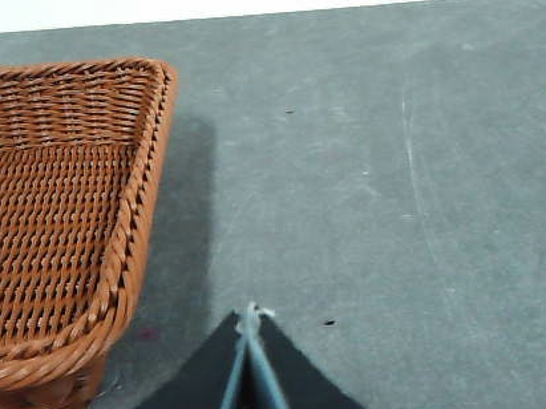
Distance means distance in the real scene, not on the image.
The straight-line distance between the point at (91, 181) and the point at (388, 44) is fourteen inches.
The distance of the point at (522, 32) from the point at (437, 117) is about nine inches.
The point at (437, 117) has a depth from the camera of nineteen inches.
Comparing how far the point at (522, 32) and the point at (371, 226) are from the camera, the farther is the point at (522, 32).
